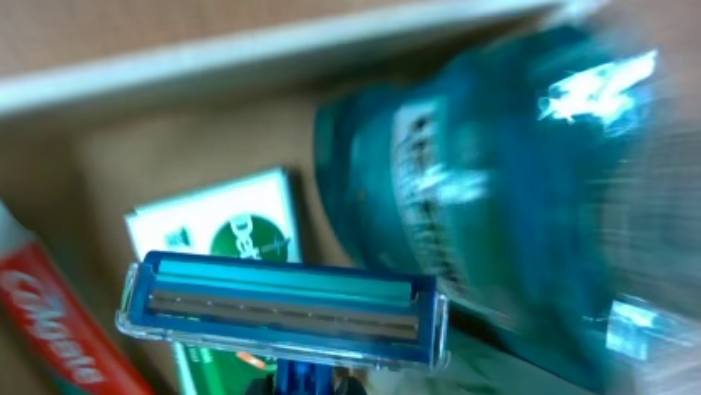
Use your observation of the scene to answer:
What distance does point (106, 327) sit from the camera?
201 mm

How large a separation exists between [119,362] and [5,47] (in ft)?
0.397

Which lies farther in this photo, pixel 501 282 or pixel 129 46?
pixel 129 46

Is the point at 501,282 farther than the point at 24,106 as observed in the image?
No

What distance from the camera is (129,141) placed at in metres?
0.202

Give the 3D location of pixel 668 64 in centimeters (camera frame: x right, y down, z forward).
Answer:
(16.6, -6.9, 29.7)

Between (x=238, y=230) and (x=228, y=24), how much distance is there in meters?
0.083

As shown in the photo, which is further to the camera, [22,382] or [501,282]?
[22,382]

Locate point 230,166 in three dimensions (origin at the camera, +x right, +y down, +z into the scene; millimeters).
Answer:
(-49, -12, 216)

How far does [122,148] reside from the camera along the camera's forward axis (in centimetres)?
20.1

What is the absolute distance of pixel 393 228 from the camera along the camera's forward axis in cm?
16.6

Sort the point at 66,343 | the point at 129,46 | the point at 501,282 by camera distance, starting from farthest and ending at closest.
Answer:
the point at 129,46 → the point at 66,343 → the point at 501,282

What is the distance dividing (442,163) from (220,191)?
93 mm

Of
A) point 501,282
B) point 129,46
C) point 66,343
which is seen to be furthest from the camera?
point 129,46

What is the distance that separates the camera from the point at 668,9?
29.6 cm

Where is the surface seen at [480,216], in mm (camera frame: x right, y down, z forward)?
(31, 5, 132)

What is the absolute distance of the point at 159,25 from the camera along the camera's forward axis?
0.206 metres

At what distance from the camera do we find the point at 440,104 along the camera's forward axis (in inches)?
5.59

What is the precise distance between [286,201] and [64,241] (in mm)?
85

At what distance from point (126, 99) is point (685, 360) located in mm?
318

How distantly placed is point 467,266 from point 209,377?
0.349 feet

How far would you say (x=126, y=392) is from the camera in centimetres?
18.9

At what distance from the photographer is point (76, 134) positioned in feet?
0.640
